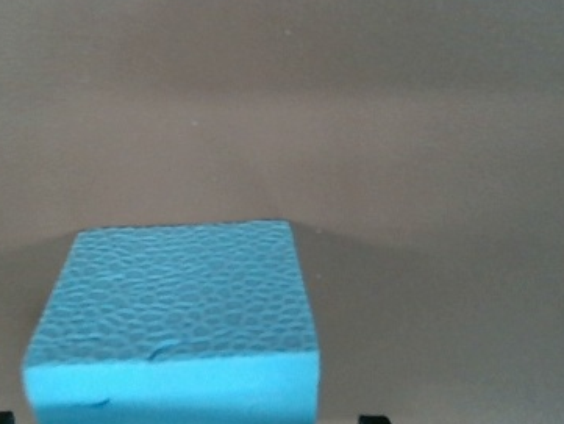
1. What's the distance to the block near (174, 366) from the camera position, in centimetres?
11.7 cm
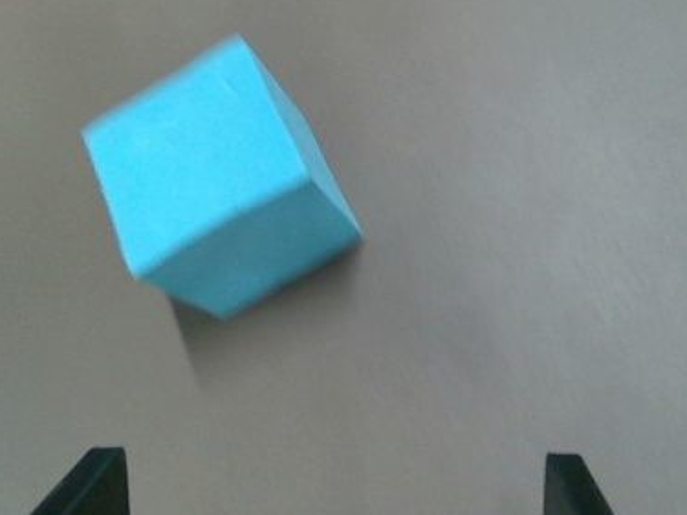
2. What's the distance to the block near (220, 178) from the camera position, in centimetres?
22.5 cm
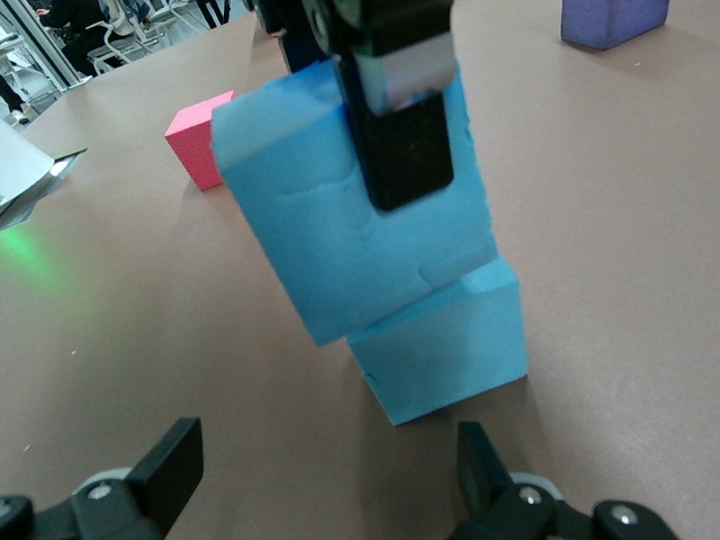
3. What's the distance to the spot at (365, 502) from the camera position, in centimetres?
17.1 cm
